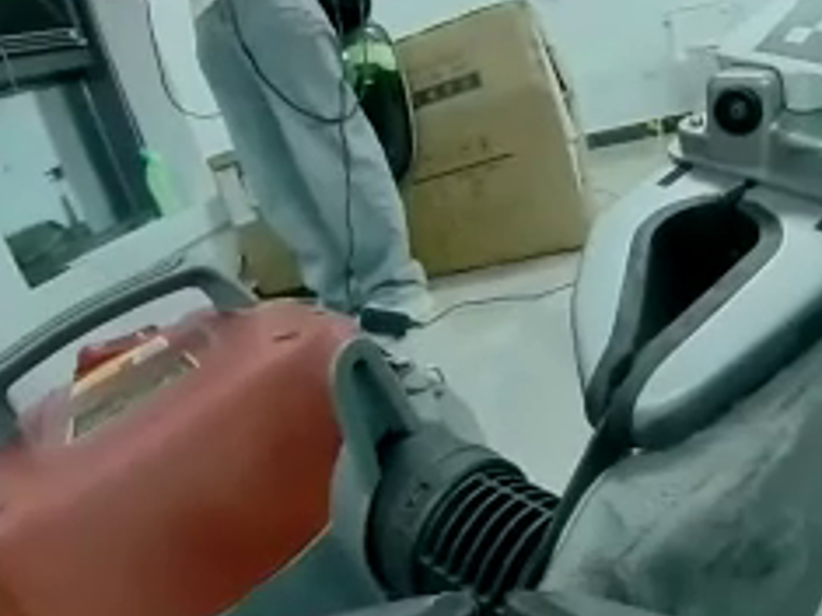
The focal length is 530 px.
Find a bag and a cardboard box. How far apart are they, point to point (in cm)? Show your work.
Bag: pixel (767, 456), depth ~ 12.7 cm
Cardboard box: pixel (498, 127), depth ~ 128.7 cm
Difference across the image ~ 57.0 cm
Depth difference = 128.7 - 12.7 = 116.0 cm
Distance = sqrt(difference across the image**2 + depth difference**2) = sqrt(57.0**2 + 116.0**2) = 129.2 cm
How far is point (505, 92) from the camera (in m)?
1.24
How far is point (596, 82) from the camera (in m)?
2.55
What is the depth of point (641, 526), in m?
0.12
